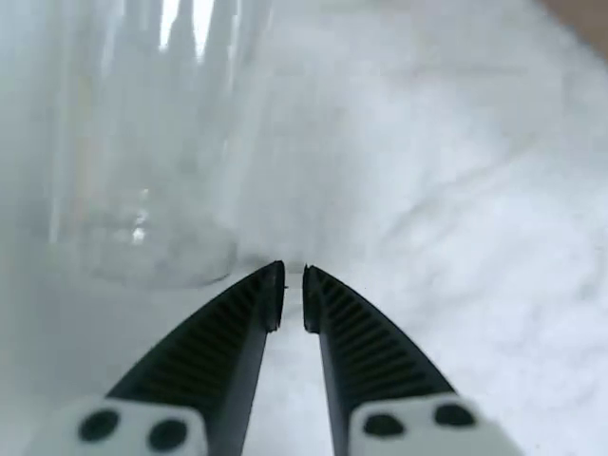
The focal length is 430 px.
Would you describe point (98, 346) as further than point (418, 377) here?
Yes

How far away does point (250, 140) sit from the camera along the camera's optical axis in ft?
0.402

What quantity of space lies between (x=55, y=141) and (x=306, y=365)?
0.332ft

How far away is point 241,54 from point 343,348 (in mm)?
82

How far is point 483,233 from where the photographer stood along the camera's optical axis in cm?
12.6

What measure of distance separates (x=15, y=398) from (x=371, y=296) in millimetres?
123

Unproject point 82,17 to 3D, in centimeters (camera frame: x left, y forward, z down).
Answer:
(6.2, 11.7, -5.8)

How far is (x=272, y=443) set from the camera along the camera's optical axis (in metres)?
0.145

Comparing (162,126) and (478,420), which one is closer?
(478,420)

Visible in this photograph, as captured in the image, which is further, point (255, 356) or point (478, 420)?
point (255, 356)

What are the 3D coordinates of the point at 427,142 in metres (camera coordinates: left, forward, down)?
(-0.033, 0.120, -0.024)

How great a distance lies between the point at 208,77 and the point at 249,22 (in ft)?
0.060

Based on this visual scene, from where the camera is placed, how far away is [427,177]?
12.3 centimetres

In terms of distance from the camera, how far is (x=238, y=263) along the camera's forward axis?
131mm

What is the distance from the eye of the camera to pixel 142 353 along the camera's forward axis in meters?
0.139

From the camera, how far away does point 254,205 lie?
127 millimetres

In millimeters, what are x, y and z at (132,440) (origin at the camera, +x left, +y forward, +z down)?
(29, 70, 34)

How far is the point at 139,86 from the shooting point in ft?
0.395

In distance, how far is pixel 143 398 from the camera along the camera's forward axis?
0.271ft

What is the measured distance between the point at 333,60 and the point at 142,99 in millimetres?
55

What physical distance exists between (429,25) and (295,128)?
0.044 m
